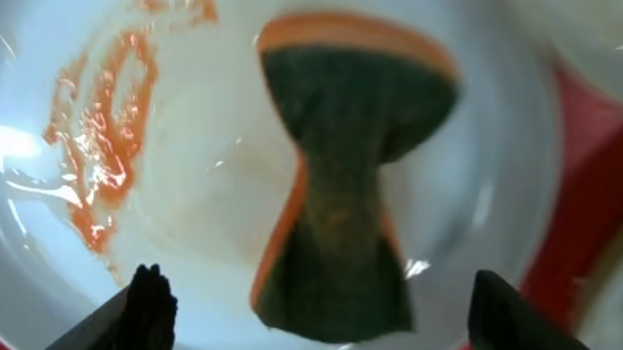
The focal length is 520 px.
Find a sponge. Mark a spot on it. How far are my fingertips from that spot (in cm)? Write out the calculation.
Where the fingertips would meet: pixel (315, 301), depth: about 9.5 cm
Sponge: pixel (360, 76), depth: about 12.3 cm
Ahead = object depth - fingertip depth = 12.3 - 9.5 = 2.8 cm
Right of the fingertips: about 1.0 cm
Down from the fingertips: about -4.4 cm
Total distance = sqrt(ahead^2 + right^2 + down^2) = sqrt(2.8^2 + 1.0^2 + (-4.4)^2) = 5.3 cm
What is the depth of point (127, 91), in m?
0.156
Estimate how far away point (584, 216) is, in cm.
18.3
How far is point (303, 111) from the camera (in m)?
0.126
